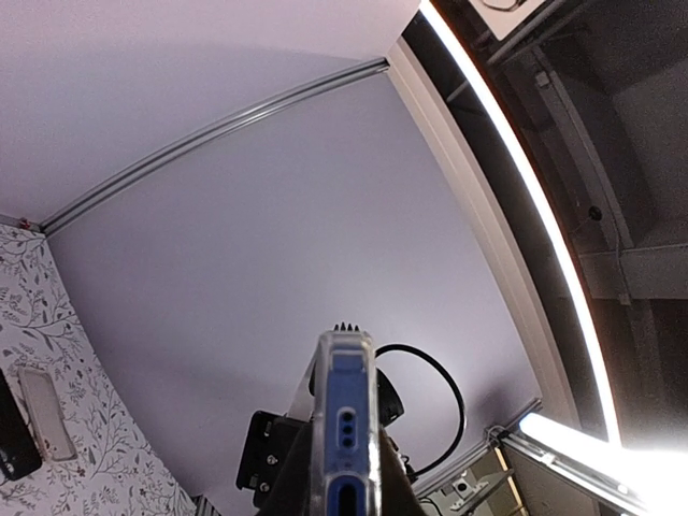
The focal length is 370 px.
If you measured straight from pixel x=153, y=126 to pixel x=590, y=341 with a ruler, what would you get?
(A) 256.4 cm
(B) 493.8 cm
A
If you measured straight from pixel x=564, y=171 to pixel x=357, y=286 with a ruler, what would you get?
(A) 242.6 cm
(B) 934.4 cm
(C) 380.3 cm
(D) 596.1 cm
A
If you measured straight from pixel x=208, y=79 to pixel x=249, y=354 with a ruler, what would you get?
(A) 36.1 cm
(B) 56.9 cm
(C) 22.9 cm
B
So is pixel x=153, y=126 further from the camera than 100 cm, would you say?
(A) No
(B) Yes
A
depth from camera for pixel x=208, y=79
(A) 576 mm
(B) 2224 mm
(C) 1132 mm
A
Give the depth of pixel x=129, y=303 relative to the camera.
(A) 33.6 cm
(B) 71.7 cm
B
